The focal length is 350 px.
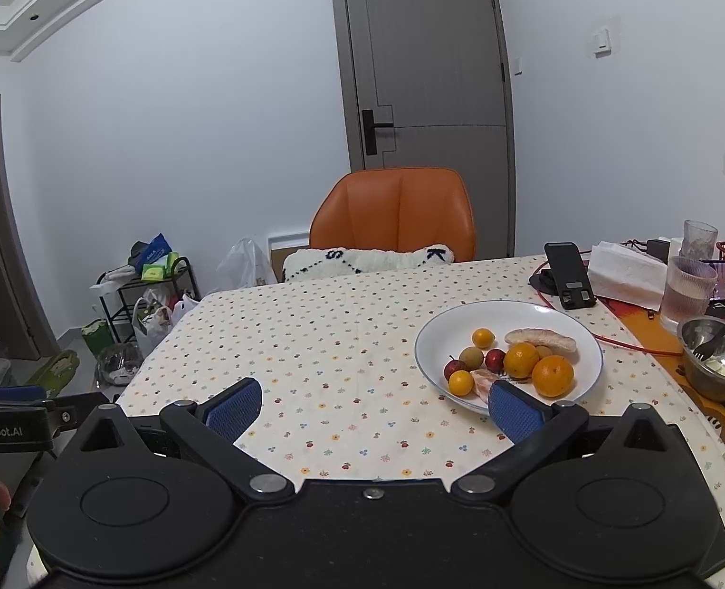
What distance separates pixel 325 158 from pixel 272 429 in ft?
5.330

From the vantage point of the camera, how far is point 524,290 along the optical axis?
538 millimetres

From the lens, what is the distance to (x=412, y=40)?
1455mm

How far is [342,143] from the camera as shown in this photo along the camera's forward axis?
169.4 centimetres

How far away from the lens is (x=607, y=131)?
0.904 meters

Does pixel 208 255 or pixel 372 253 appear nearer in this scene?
pixel 372 253

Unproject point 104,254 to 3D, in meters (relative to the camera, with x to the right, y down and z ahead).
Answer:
(-1.695, -0.265, 1.869)

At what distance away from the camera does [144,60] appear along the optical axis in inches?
55.05

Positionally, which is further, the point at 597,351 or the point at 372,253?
the point at 372,253

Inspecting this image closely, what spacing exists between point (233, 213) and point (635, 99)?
1.898m

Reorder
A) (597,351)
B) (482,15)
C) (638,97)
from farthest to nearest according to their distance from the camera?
(482,15), (638,97), (597,351)

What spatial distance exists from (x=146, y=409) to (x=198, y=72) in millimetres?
1840

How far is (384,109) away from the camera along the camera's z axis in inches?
63.64

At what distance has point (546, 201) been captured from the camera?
1.461 meters

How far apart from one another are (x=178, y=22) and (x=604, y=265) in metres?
2.212

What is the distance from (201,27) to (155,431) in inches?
83.71

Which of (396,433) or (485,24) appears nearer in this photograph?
(396,433)

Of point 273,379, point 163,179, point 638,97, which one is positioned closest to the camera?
point 273,379

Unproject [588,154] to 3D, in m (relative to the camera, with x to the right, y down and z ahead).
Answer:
(0.839, -0.529, 1.054)

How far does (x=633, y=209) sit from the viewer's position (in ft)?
2.847

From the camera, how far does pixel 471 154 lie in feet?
5.620

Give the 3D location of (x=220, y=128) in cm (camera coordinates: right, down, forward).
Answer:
(-75.5, -87.6, 162.4)

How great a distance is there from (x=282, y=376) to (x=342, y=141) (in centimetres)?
155.1
